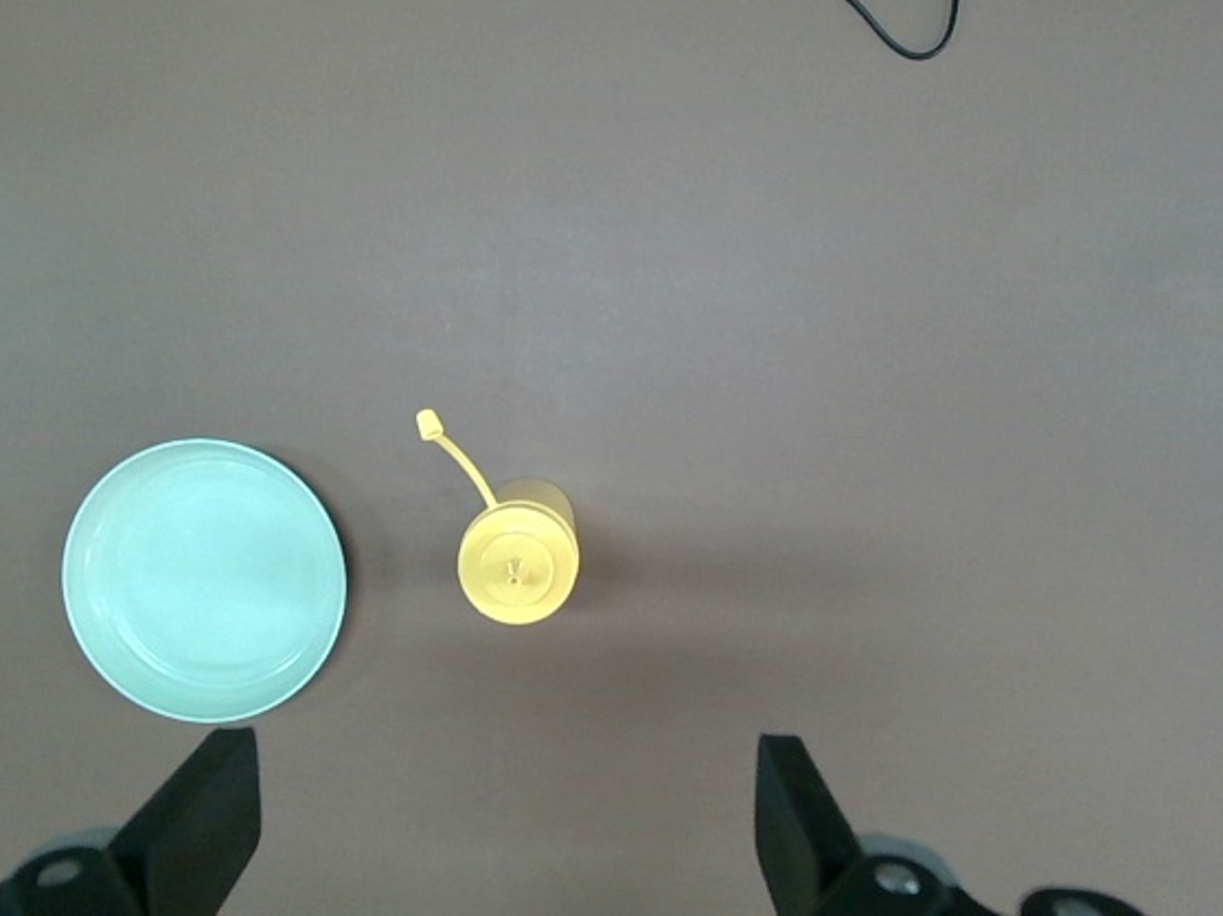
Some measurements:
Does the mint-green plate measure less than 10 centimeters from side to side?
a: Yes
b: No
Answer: b: No
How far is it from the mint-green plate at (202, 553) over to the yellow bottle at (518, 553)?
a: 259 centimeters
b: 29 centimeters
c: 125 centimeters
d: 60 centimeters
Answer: b: 29 centimeters
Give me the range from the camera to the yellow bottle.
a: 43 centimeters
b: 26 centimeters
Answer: a: 43 centimeters
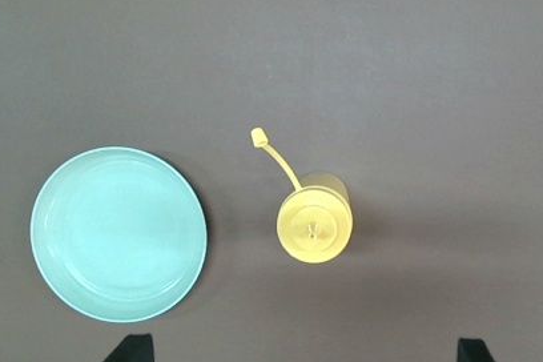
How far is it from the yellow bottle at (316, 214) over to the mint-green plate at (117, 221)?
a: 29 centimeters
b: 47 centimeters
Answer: a: 29 centimeters
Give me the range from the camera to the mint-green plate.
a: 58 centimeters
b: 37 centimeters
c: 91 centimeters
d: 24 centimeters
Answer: a: 58 centimeters
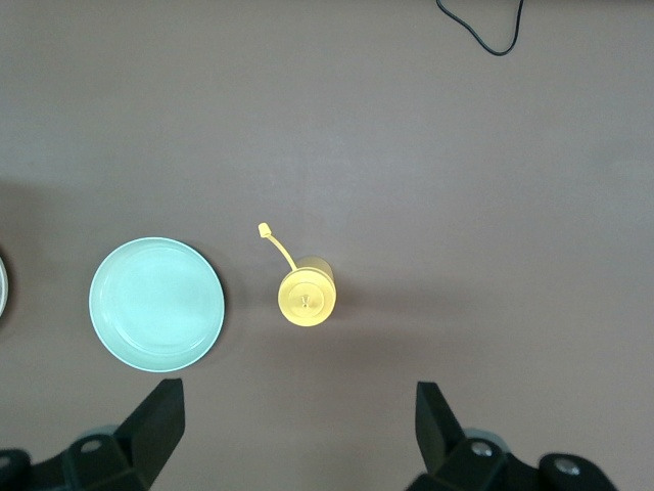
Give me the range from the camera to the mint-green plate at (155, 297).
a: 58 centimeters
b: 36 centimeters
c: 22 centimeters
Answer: a: 58 centimeters
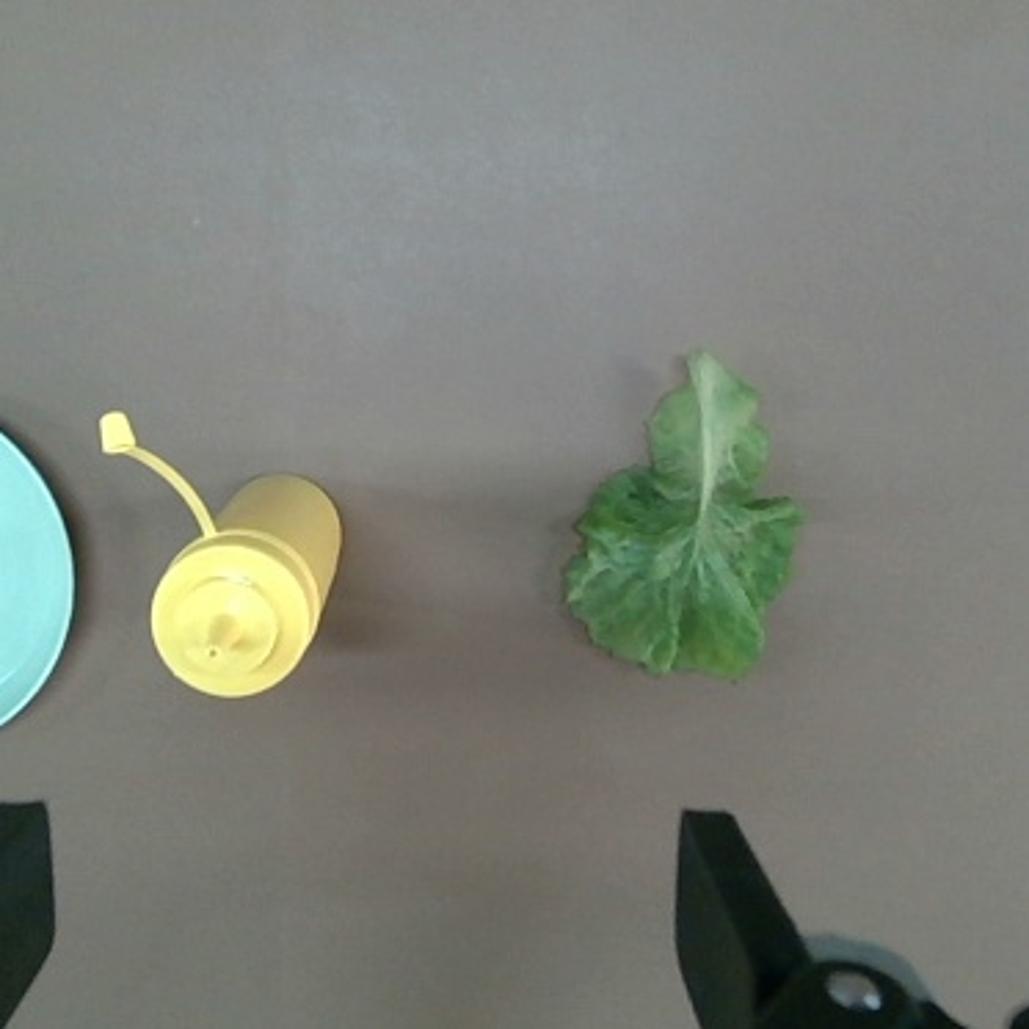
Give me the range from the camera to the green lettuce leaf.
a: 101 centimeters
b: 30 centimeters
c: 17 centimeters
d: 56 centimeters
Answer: d: 56 centimeters
